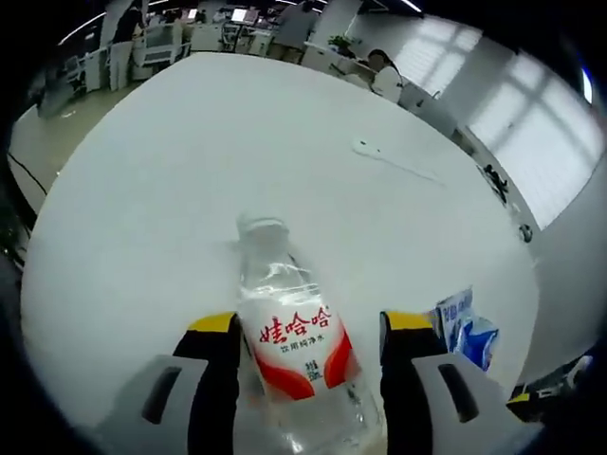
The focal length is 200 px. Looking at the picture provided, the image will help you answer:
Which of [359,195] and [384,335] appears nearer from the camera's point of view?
[384,335]

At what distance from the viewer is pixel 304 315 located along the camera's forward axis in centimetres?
8.5

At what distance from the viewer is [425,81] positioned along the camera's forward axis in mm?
2467

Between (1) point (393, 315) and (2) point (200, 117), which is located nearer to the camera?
(1) point (393, 315)

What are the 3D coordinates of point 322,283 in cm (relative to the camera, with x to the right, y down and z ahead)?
(1.1, 4.8, 16.3)

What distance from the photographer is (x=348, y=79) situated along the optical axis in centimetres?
170.8

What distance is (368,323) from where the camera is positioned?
15.6cm

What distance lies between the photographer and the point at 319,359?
0.240ft

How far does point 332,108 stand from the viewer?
1.308ft

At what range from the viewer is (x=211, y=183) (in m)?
0.177

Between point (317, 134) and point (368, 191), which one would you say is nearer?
point (368, 191)

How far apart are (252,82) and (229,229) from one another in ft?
1.272

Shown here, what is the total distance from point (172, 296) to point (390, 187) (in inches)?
12.00

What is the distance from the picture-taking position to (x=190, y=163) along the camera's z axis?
0.593ft

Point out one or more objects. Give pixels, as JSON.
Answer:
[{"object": "water bottle", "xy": [297, 346]}]

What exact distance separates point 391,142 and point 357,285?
0.370 m

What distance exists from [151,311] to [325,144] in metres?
0.297

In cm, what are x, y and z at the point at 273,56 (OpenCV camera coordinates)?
(-48.6, -228.1, 193.7)
